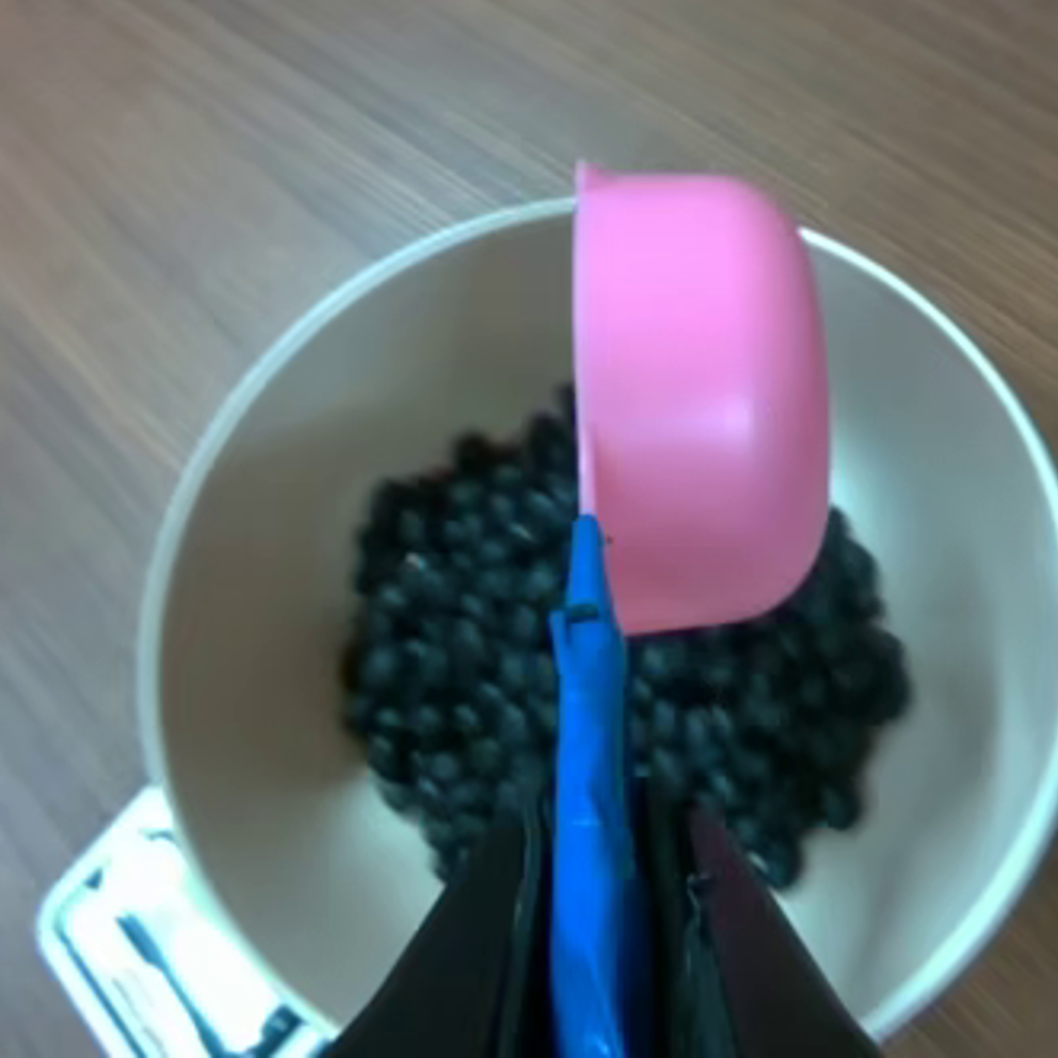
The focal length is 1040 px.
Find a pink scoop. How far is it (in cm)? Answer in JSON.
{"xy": [698, 318], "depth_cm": 14.0}
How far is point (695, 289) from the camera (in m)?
0.141
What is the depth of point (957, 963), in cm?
15.3
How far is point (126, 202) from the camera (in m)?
0.379
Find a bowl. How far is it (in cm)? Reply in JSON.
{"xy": [426, 356], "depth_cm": 23.5}
